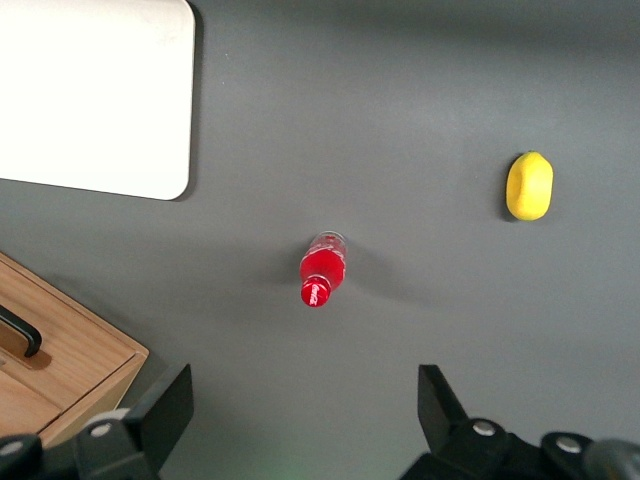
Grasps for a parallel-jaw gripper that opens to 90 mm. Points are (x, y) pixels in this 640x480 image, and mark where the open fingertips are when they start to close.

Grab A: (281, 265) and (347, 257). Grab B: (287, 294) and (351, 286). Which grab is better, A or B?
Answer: B

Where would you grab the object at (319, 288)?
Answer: [[295, 276], [341, 291]]

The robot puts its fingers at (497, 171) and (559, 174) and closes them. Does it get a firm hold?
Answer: Yes

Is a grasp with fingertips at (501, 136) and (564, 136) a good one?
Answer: No

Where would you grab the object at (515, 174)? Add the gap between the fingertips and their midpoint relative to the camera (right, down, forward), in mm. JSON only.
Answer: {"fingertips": [[493, 183], [559, 190]], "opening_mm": 84, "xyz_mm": [261, -69, 495]}

